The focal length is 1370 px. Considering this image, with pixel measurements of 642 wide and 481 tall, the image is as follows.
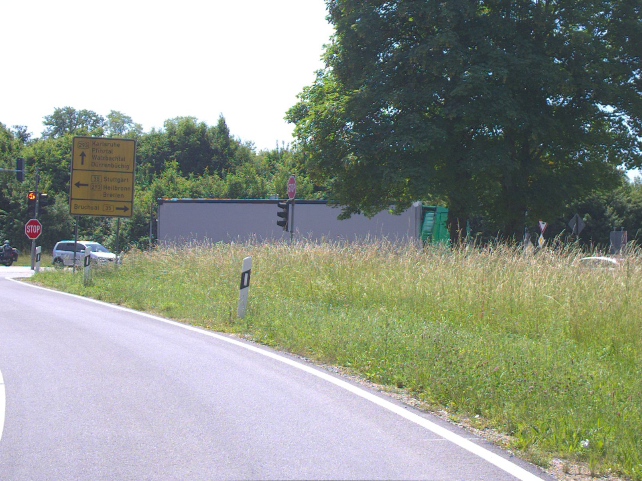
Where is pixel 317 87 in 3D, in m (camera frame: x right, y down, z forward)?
(-0.12, -4.57, 41.42)

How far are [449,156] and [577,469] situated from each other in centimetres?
3015

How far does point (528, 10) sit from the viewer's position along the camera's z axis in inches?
1519

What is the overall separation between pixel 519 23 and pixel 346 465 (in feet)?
102

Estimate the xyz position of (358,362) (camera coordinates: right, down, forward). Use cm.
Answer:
(41, 130, 1474)

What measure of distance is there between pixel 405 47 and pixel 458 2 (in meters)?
6.19

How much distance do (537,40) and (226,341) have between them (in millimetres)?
23405

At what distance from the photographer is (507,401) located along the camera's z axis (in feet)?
36.5

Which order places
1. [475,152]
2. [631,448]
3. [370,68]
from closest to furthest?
1. [631,448]
2. [475,152]
3. [370,68]

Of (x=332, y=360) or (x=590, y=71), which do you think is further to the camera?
(x=590, y=71)

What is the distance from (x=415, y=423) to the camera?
10.3m

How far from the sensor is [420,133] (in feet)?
123

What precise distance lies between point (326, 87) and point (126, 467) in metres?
33.6

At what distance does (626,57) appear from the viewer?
42598 mm

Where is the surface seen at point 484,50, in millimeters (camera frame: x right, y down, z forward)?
(4566, -5289, 38462)

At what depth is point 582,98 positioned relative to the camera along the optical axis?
41.0 meters

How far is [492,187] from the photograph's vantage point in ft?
133

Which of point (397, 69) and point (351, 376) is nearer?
point (351, 376)

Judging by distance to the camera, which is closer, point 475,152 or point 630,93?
point 475,152

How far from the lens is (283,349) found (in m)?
16.5

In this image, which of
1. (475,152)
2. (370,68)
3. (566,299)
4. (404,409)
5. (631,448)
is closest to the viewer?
(631,448)

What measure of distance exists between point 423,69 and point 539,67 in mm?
3175

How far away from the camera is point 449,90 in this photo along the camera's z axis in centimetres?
3778
